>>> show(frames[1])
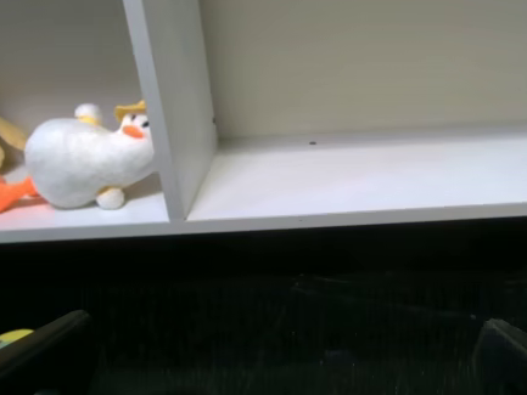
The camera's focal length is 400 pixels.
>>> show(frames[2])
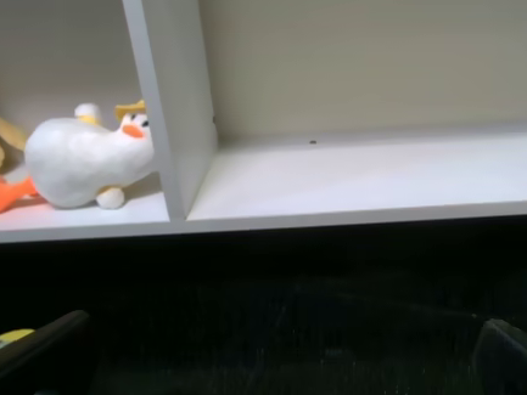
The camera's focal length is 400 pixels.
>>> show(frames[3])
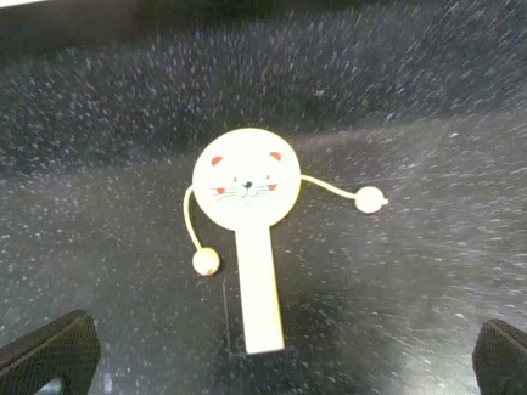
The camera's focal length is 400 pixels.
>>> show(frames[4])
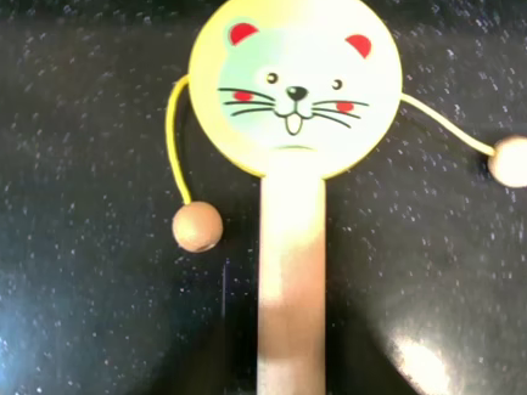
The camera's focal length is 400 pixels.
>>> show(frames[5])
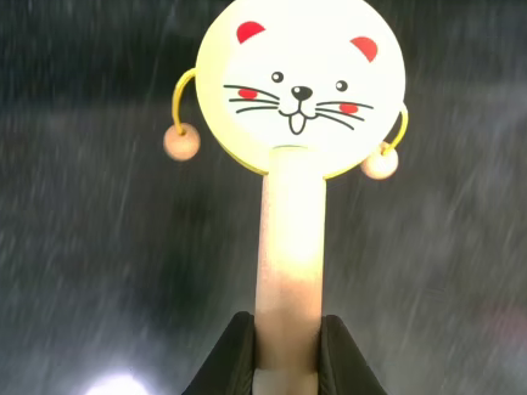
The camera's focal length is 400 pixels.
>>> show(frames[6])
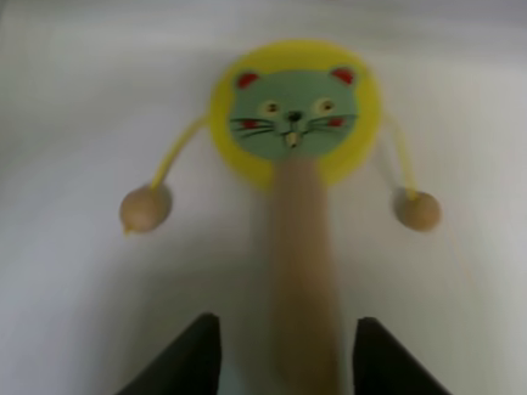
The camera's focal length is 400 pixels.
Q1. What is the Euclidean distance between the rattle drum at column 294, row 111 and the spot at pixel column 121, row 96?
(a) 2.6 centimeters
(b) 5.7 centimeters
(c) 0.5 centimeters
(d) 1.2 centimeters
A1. (b)

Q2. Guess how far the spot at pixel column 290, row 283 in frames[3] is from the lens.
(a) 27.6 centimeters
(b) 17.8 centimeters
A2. (b)

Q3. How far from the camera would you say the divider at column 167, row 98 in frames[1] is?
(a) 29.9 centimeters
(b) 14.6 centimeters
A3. (a)

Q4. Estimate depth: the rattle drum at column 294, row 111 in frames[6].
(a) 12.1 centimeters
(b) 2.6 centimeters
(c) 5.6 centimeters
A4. (a)

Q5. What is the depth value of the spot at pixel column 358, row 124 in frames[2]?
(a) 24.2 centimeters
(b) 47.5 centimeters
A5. (b)

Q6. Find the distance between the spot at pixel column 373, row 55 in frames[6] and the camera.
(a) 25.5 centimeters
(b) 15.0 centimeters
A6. (b)

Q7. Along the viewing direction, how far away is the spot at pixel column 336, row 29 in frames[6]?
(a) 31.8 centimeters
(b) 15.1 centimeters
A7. (b)

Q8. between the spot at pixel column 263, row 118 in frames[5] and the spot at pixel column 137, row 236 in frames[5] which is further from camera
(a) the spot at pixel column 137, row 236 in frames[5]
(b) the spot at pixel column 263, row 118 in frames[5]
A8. (a)

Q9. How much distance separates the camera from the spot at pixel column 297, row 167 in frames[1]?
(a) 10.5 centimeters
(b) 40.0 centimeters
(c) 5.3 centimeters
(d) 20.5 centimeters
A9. (b)

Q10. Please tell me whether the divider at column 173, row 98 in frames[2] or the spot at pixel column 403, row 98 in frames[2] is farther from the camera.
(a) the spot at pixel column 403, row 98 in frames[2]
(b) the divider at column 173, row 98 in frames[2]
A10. (a)

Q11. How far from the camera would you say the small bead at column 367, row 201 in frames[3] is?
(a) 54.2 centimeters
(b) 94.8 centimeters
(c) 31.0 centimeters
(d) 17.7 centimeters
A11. (d)

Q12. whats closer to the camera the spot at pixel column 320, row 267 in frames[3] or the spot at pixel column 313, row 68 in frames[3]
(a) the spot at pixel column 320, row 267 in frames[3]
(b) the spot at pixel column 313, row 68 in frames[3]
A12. (a)

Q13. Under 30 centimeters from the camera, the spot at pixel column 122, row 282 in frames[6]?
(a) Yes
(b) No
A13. (a)

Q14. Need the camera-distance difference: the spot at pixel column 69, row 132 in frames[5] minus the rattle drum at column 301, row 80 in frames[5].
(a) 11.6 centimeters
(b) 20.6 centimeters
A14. (a)

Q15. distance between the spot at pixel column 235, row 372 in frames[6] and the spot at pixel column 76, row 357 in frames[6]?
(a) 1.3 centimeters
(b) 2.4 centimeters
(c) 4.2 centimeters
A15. (c)

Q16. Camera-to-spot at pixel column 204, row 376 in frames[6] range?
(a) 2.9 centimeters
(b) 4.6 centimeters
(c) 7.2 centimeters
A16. (c)

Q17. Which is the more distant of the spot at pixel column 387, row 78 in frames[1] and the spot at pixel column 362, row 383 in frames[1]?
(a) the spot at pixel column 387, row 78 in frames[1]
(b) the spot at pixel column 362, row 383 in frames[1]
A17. (a)

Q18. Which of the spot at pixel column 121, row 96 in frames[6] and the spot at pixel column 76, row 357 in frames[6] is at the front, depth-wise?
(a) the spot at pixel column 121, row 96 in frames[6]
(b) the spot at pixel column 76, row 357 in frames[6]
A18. (b)

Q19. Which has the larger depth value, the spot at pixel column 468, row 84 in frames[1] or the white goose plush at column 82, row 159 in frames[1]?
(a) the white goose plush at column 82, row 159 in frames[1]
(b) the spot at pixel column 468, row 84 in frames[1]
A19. (b)

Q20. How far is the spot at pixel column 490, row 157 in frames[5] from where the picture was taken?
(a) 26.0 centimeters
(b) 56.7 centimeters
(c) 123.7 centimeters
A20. (a)

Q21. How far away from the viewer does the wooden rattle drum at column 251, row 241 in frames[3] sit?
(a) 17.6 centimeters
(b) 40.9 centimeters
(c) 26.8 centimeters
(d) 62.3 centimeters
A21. (a)

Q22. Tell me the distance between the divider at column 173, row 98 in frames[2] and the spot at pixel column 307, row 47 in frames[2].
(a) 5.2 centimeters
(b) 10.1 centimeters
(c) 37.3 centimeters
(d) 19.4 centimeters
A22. (d)

